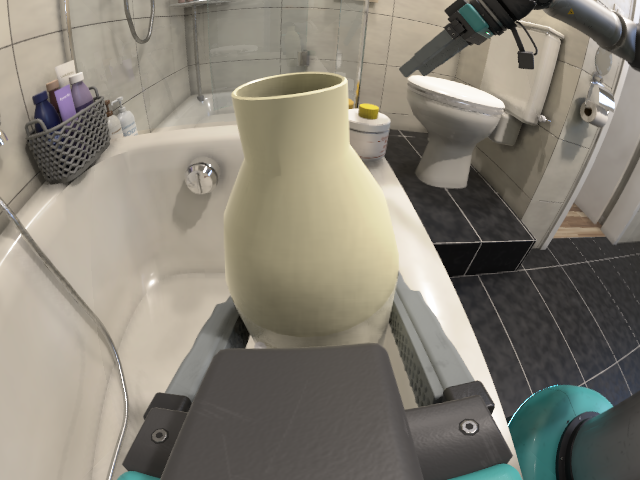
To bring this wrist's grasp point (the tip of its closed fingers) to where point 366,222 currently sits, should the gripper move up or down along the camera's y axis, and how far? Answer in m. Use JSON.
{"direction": "up", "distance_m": 0.028}

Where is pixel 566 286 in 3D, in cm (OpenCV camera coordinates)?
(120.0, 22.6, 105.3)

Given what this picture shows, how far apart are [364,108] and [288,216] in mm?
471

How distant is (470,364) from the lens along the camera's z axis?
0.777 feet

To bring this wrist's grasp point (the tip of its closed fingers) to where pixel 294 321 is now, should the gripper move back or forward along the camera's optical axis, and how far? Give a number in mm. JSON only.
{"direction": "back", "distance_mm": 84}

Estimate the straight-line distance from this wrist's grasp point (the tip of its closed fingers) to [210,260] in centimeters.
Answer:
68.5

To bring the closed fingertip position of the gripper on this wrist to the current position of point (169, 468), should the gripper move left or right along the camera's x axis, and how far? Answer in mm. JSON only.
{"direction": "left", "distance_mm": 17}

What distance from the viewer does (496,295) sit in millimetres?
1015

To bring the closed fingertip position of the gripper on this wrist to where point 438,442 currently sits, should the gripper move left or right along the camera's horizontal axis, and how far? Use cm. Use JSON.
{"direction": "right", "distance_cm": 2.4}

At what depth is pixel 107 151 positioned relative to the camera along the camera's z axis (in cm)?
54.8

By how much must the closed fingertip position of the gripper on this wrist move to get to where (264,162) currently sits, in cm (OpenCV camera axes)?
(-1.3, -4.2, -9.8)

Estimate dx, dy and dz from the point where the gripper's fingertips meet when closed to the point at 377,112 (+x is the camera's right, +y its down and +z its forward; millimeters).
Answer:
(104, -252, 316)

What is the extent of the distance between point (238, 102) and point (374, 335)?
3.54 inches

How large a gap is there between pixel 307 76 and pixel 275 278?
0.059m

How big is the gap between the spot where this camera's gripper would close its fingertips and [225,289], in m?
0.659

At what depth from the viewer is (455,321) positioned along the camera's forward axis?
27.4 cm

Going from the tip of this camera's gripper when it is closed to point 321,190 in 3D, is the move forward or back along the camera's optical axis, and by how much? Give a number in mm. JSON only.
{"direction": "back", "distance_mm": 96}

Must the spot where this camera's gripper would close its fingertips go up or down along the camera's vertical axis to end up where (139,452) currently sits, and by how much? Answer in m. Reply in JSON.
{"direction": "down", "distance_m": 0.023}

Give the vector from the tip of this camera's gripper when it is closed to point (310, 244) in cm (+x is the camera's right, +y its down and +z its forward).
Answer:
(-0.2, -2.2, -9.4)

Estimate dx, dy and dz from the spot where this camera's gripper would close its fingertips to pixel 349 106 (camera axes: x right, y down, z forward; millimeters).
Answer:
(60, -289, 372)
